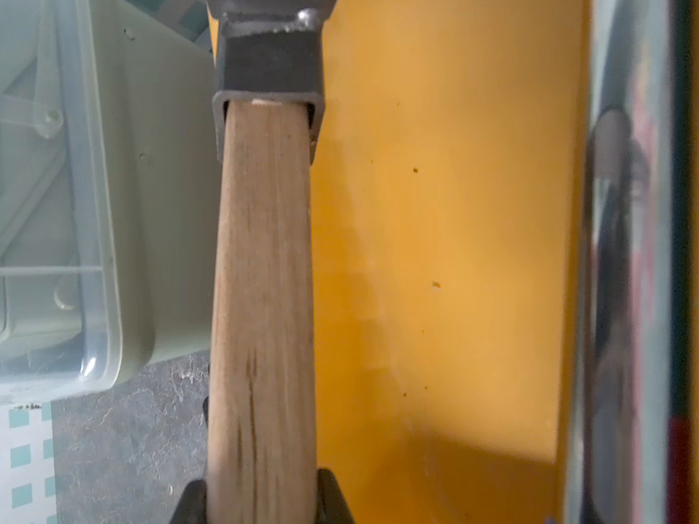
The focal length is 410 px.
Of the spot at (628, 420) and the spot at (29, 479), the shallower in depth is the spot at (628, 420).
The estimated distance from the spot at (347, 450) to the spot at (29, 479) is 28.0 inches.
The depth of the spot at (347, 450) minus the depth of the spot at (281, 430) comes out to 3.8 inches.
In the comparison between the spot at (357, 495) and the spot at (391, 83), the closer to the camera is the spot at (357, 495).
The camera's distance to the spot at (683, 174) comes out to 4.1 inches.
